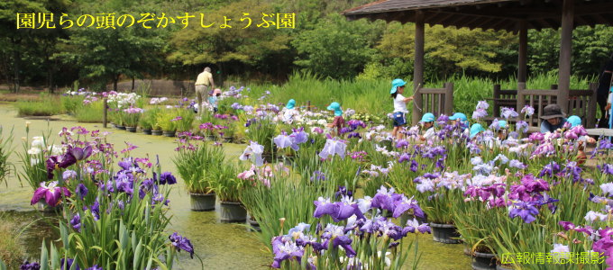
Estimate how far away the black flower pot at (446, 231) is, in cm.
391.2
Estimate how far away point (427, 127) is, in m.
6.531
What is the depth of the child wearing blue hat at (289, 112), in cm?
713.5
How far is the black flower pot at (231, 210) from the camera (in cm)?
444.1
